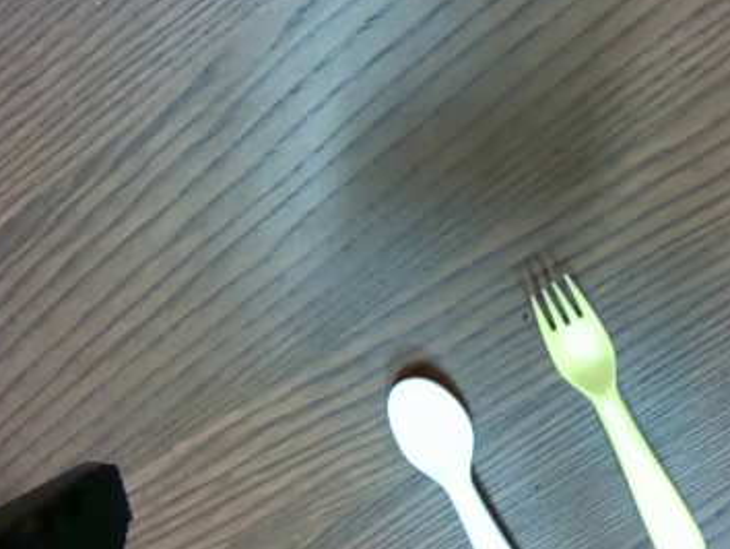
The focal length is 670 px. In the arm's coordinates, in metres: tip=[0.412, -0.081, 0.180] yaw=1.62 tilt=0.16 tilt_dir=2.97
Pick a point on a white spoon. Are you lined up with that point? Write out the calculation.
White spoon: pixel (427, 415)
Spot straight below the gripper: (420, 220)
Offset right in the image ≈ 0.003 m
Offset up in the image ≈ -0.085 m
Image right, in the arm's axes = (cos(yaw), sin(yaw)) = (cos(1.62), sin(1.62)) = (-0.049, 0.999)
Image up, in the arm's axes = (-sin(yaw), cos(yaw)) = (-0.999, -0.049)
Move = offset right × image right + offset up × image up = 0.003 × (-0.049, 0.999) + (-0.085) × (-0.999, -0.049) = (0.085, 0.007) m
Target = tip + move = (0.412, -0.081) + (0.085, 0.007) = (0.497, -0.074) m
Distance to move = √(0.085² + 0.007²) = 0.085 m
Lined up (within 0.02 m)? 0.085 ≥ 0.02, so no
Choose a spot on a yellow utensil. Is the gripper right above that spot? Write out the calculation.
Yellow utensil: pixel (578, 343)
Spot straight below the gripper: (420, 220)
Offset right in the image ≈ 0.066 m
Offset up in the image ≈ -0.051 m
Image right, in the arm's axes = (cos(yaw), sin(yaw)) = (cos(1.62), sin(1.62)) = (-0.049, 0.999)
Image up, in the arm's axes = (-sin(yaw), cos(yaw)) = (-0.999, -0.049)
Move = offset right × image right + offset up × image up = 0.066 × (-0.049, 0.999) + (-0.051) × (-0.999, -0.049) = (0.048, 0.068) m
Target = tip + move = (0.412, -0.081) + (0.048, 0.068) = (0.460, -0.013) m
Distance to move = √(0.048² + 0.068²) = 0.083 m
Lined up (within 0.02 m)? 0.083 ≥ 0.02, so no
